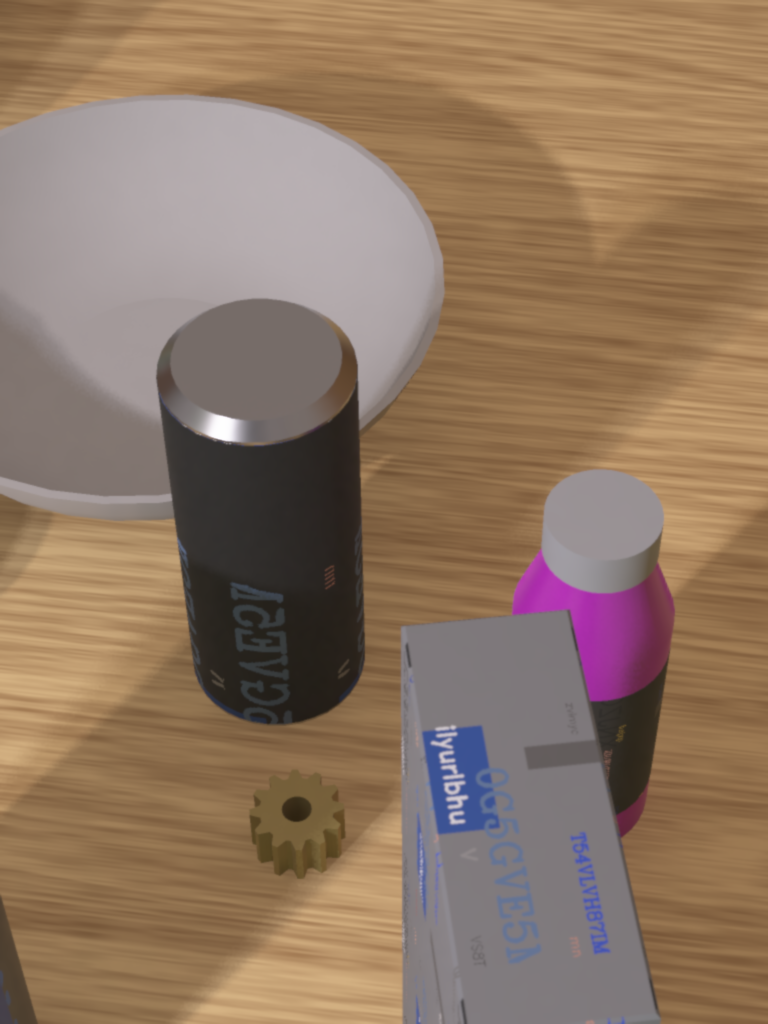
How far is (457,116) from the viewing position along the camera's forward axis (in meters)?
0.823

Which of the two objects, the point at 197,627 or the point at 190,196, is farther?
the point at 190,196

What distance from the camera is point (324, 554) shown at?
0.577 m

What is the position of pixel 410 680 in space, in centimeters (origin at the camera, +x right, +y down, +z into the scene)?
(0.5, 3.3, 41.4)

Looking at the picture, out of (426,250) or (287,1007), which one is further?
(426,250)

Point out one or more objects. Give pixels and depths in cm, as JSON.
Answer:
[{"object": "bowl", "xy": [171, 250], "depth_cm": 76.0}]

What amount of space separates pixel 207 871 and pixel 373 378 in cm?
18.4

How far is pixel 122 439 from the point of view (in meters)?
0.706

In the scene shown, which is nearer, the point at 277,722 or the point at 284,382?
the point at 284,382

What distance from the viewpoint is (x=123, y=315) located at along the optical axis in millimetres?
745

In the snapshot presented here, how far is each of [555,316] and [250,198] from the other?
118mm

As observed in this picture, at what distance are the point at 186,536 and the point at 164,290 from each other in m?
0.196

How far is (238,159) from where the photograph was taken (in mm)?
756

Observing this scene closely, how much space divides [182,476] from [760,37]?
405 millimetres

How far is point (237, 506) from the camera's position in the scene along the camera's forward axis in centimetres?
55.3

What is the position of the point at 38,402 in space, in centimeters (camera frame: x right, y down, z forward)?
(-11.8, -3.8, 71.7)

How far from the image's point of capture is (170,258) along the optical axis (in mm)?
759

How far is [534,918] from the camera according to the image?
1.243 ft
